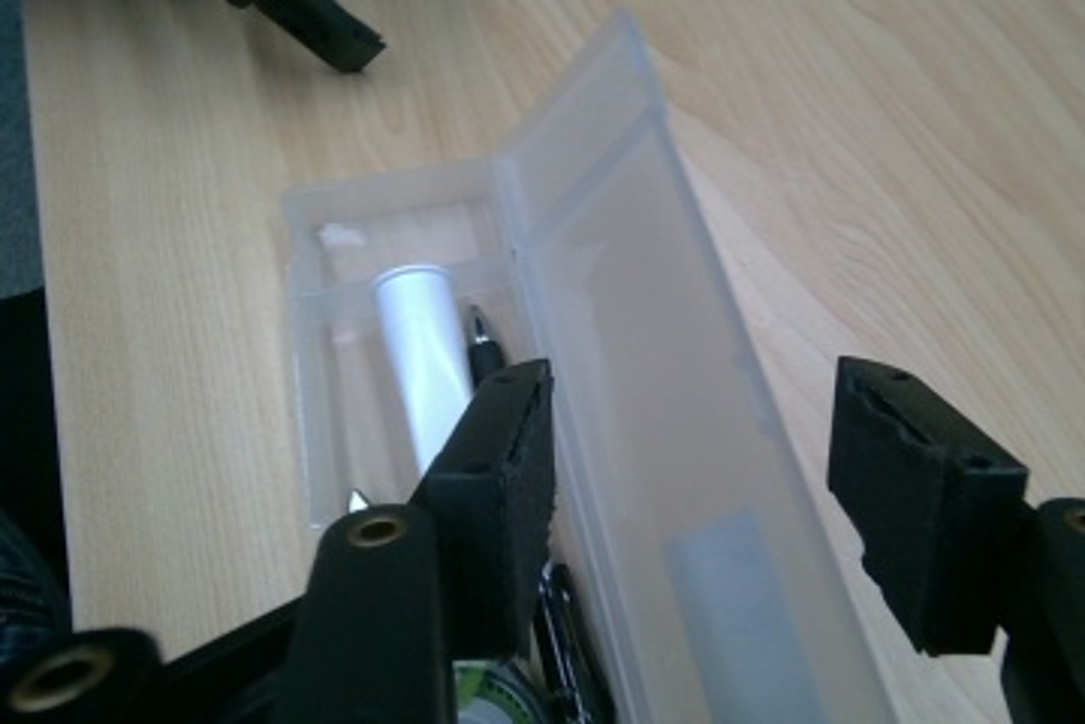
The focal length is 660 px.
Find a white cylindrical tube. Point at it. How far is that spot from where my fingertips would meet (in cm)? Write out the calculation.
Where the fingertips would meet: pixel (689, 399), depth ≈ 11.2 cm
White cylindrical tube: pixel (414, 288), depth ≈ 20.2 cm
Forward = object depth - fingertip depth = 20.2 - 11.2 = 9.0 cm
Right of the fingertips ≈ -7.8 cm
Down from the fingertips ≈ -2.9 cm
Distance = sqrt(forward^2 + right^2 + down^2) = sqrt(9.0^2 + (-7.8)^2 + (-2.9)^2) = 12.3 cm
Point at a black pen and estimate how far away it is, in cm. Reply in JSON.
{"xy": [486, 354], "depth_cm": 20.9}
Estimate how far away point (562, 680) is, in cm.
17.7
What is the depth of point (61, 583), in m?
0.24
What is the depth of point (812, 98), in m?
0.28
